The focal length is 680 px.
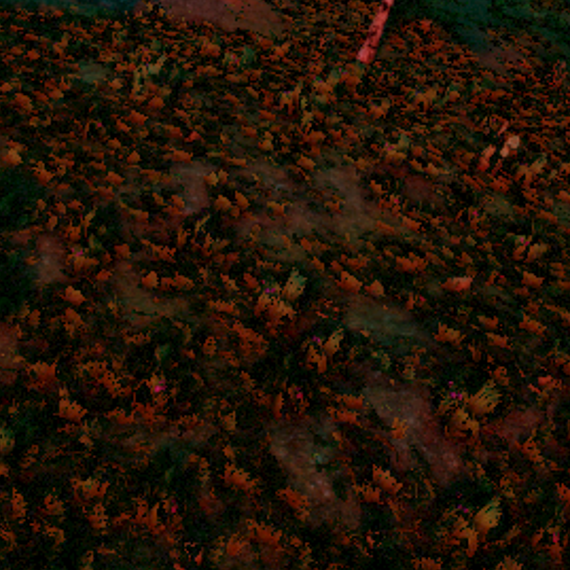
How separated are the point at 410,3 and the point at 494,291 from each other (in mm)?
14611

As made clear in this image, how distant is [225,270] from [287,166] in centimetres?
207

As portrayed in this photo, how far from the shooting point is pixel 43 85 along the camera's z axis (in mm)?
10594

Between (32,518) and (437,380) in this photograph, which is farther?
(437,380)

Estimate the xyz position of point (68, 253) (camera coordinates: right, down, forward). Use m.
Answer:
(-2.57, -0.40, 7.90)

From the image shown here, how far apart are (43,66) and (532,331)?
882 cm

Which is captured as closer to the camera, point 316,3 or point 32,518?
point 32,518

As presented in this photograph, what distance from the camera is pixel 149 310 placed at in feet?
24.6

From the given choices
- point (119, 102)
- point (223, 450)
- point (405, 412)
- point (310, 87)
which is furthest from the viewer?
point (310, 87)

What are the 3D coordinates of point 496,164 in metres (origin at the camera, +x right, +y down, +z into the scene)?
(3.37, -1.97, 10.89)

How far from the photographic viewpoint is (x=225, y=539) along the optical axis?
227 inches

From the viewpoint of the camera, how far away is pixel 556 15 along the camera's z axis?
68.4 feet

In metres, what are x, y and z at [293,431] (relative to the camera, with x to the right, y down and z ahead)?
(0.06, 1.36, 6.61)

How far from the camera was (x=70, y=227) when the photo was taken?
310 inches

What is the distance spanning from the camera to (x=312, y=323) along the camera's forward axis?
305 inches

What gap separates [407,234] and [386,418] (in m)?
3.28

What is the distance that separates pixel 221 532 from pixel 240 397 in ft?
4.67

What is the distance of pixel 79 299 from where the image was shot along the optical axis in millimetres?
7353

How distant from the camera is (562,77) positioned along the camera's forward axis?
1685 centimetres

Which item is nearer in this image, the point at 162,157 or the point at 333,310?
the point at 333,310

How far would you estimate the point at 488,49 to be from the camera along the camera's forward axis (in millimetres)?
17832

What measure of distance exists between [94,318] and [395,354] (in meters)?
3.25

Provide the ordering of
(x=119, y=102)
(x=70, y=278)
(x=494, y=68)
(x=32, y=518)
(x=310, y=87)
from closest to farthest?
(x=32, y=518)
(x=70, y=278)
(x=119, y=102)
(x=310, y=87)
(x=494, y=68)
